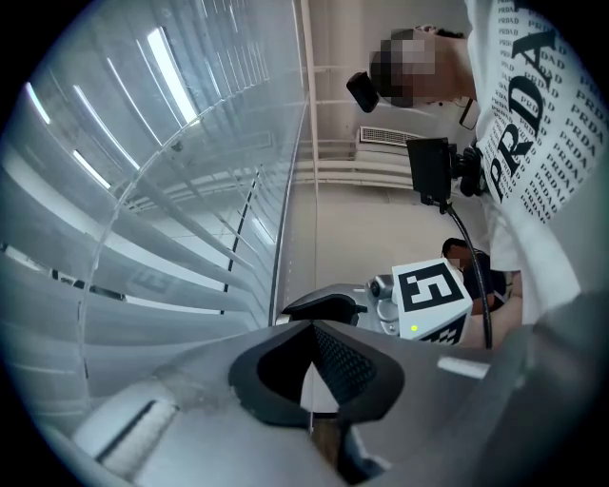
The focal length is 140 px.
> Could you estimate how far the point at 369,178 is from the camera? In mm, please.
Estimated at 1666 millimetres.
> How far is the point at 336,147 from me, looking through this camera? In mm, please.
Approximately 1832 millimetres.
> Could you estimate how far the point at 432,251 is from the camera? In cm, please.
153.2 centimetres.
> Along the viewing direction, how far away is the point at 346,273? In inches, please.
Around 60.5 inches.
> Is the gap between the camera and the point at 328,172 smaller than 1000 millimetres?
no
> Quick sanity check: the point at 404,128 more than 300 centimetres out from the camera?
no
